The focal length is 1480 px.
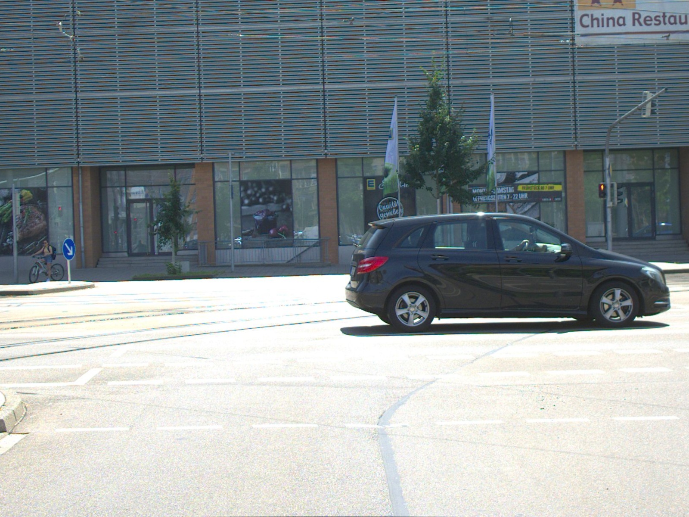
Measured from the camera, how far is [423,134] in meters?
63.5

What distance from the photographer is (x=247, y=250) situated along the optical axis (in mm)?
56940

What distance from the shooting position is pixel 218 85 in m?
63.6

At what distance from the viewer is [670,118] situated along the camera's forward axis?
207 feet

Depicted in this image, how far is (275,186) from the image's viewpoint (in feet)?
211

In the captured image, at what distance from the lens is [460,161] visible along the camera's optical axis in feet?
184

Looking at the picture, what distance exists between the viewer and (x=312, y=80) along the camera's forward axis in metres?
63.5

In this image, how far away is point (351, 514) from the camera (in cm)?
779

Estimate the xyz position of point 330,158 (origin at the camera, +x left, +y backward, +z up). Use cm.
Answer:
(63, -6412, 430)

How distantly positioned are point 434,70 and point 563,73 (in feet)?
18.1

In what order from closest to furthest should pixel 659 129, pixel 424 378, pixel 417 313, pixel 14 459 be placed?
pixel 14 459
pixel 424 378
pixel 417 313
pixel 659 129

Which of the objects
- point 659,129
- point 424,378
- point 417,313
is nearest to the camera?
point 424,378

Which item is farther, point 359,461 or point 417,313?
point 417,313

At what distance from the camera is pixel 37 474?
9.04m

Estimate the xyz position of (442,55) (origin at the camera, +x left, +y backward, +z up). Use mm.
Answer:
(-4179, -63357, 8641)

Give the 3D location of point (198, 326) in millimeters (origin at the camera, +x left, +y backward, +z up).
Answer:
(2181, -22039, -1012)

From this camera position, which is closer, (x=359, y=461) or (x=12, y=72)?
(x=359, y=461)

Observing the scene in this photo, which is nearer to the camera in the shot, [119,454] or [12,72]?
[119,454]

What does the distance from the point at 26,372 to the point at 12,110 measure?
50.8 metres

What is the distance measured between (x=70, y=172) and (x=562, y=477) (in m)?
57.6

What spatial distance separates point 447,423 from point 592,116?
53427mm

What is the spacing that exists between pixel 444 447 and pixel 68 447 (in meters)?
2.56

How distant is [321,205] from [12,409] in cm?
5313
